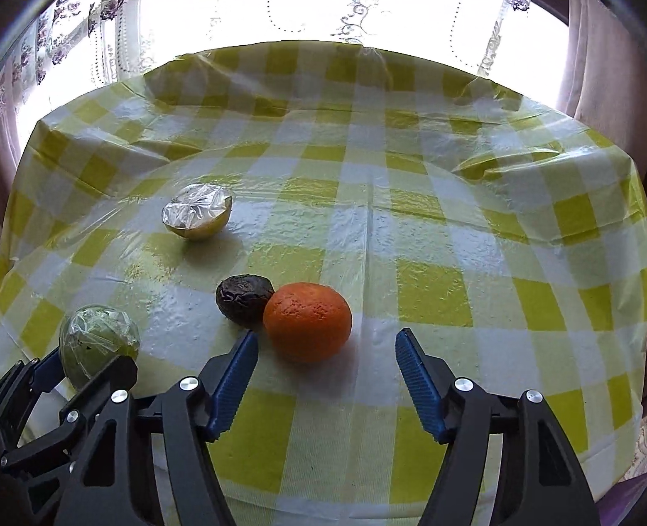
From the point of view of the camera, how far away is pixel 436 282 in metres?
0.179

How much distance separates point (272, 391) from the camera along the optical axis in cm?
12.4

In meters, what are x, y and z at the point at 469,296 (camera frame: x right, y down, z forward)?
(0.110, 0.024, 0.171)

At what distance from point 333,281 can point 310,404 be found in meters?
0.085

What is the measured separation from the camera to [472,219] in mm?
241

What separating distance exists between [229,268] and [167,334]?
0.068 m

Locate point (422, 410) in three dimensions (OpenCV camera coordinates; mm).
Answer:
(35, 52, 75)

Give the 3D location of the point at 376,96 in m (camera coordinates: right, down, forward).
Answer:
(0.094, -0.300, 0.384)

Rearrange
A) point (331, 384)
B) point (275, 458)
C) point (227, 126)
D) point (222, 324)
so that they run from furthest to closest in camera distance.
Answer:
1. point (227, 126)
2. point (222, 324)
3. point (331, 384)
4. point (275, 458)

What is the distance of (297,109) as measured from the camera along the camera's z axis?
0.392 meters

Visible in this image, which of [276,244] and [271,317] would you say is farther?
[276,244]

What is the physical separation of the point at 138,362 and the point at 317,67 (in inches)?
19.60

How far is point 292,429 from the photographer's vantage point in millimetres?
110

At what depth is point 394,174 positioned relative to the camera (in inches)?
11.57

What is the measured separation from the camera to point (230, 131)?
369 mm

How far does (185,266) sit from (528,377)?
0.891 ft

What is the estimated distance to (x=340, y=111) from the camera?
38.4cm

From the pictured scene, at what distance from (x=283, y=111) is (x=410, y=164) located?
23.9 centimetres

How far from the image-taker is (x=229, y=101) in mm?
380

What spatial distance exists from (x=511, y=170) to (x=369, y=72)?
303 mm

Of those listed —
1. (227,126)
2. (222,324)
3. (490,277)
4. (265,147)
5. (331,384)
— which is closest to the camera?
(331,384)

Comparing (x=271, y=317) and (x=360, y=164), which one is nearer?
(x=271, y=317)

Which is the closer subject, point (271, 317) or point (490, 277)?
point (271, 317)
